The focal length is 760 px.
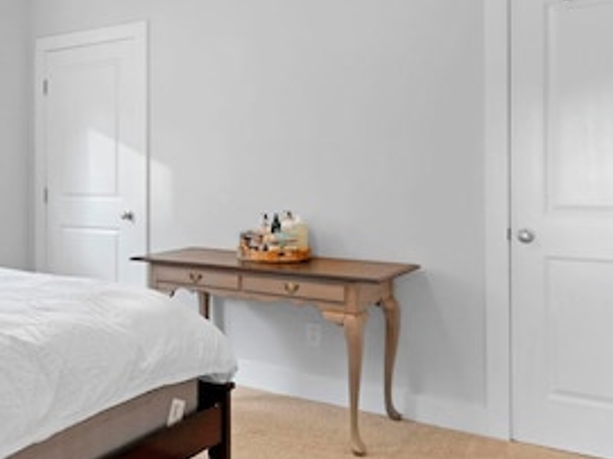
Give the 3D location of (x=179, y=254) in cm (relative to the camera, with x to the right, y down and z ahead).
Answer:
(-67, 13, 395)

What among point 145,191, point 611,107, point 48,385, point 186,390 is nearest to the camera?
point 48,385

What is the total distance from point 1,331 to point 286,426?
6.30 feet

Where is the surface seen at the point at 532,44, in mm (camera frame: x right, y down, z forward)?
(945, -808, 3481)

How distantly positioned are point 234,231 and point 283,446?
1.29m

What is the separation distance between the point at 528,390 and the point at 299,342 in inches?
43.1

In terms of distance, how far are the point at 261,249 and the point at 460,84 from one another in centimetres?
120

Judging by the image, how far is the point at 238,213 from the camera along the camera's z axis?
13.9 feet

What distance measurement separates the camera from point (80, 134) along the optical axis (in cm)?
469

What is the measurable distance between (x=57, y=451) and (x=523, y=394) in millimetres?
2230

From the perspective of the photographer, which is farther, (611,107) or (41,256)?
(41,256)

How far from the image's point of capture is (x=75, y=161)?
4.73 meters

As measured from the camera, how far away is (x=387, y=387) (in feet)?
12.3

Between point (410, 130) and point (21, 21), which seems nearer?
point (410, 130)

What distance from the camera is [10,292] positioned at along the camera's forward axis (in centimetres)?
254

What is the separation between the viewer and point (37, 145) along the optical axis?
4864 mm

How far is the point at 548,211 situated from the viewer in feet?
11.6

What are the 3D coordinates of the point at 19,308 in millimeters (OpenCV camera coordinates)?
(-901, 255, 2283)

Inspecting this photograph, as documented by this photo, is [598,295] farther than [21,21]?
No

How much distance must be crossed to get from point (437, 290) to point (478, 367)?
375 millimetres

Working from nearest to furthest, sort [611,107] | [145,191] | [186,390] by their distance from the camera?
[186,390], [611,107], [145,191]

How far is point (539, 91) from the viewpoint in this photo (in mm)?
3489

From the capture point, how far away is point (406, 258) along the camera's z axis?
3833 millimetres
